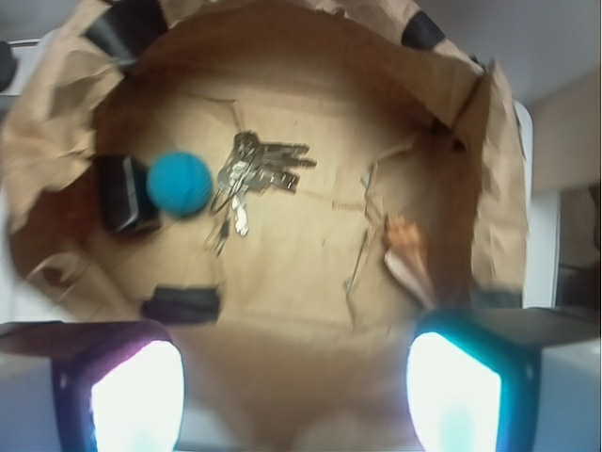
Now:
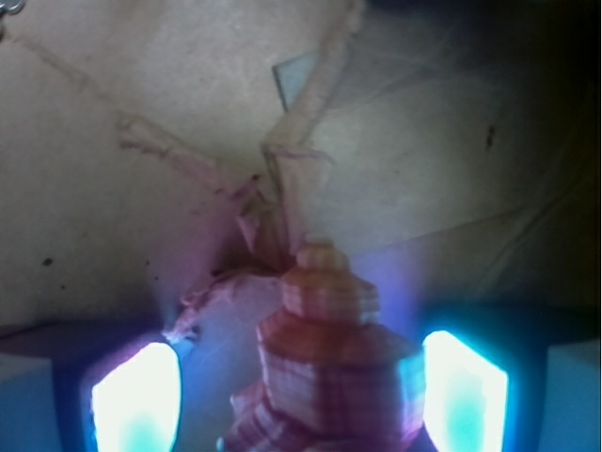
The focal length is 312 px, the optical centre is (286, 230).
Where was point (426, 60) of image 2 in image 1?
[393, 164]
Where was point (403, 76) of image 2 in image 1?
[389, 169]
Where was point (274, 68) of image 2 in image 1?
[360, 179]
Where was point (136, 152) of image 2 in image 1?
[337, 208]
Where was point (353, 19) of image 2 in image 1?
[373, 162]
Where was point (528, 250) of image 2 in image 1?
[440, 196]
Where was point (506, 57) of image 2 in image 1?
[412, 154]
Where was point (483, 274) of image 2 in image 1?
[431, 206]
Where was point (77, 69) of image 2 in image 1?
[318, 195]
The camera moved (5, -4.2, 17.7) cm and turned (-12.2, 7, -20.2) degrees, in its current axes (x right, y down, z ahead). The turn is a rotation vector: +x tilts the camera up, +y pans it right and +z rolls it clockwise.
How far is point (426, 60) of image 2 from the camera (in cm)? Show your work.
Match in image 1: (393, 164)
Lens distortion: too large to triangulate
Depth ≈ 5.4 cm
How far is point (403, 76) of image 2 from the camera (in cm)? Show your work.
Match in image 1: (389, 169)
Lens distortion: small
With the camera's turn undone = (389, 169) rotated by (12.2, -7, 20.2) degrees = (380, 136)
Parallax in y = 136 - 76 = 60 px
Pixels from centre = 136 - 230 = -94 px
Depth = (focal length * move down - pixels from centre * move ahead) / parallax = (312 * (-4.2) - (-94) * 17.7) / 60 = (-1310.4 - (-1663.8)) / 60 = 353.4 / 60 = 5.9 cm
